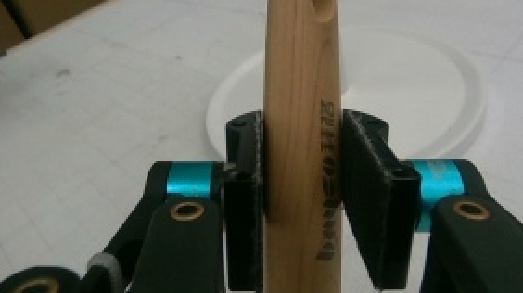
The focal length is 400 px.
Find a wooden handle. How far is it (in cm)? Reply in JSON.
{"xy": [301, 63], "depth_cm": 9.1}
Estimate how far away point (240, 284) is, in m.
0.077
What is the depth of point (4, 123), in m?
0.423
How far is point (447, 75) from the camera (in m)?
0.292
